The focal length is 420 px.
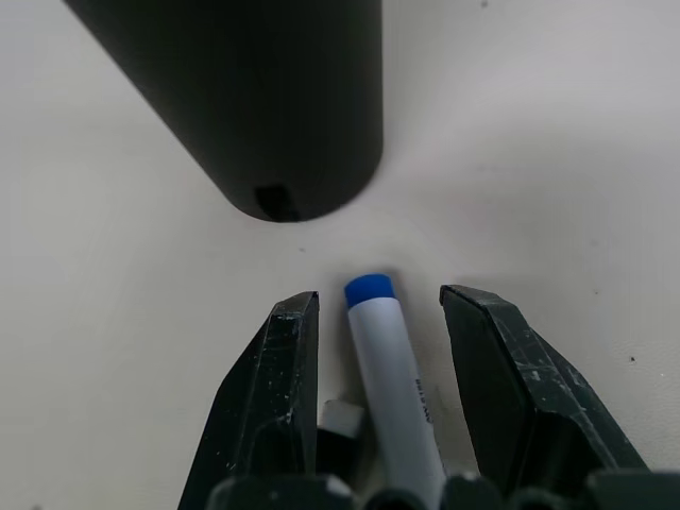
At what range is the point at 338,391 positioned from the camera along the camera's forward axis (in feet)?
0.372

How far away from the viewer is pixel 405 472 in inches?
3.69

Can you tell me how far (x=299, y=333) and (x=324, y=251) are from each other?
58 mm

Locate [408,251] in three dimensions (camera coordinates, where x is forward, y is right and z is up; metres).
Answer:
(0.128, 0.021, 0.002)

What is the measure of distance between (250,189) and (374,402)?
0.067 m

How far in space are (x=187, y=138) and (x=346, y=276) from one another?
0.058 metres

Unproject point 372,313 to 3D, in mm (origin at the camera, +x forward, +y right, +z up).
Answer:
(107, 8, -14)

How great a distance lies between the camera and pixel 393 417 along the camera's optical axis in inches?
3.90

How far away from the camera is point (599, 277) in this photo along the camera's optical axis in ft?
0.377

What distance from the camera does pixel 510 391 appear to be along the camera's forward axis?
67mm

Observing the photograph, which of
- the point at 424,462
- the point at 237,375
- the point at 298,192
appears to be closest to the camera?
the point at 237,375

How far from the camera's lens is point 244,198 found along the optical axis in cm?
12.6

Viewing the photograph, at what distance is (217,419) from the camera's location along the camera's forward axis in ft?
0.210

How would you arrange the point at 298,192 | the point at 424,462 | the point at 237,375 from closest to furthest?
1. the point at 237,375
2. the point at 424,462
3. the point at 298,192

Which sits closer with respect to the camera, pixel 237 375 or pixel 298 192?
pixel 237 375

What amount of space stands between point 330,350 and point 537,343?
0.060 meters

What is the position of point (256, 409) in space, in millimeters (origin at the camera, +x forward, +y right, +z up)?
(64, -13, -23)

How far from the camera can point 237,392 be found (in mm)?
67

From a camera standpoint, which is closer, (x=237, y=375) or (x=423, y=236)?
(x=237, y=375)

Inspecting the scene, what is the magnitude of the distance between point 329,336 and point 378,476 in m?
0.038

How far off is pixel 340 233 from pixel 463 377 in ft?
0.203

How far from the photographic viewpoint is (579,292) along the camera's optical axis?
11.4 cm

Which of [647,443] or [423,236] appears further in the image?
[423,236]
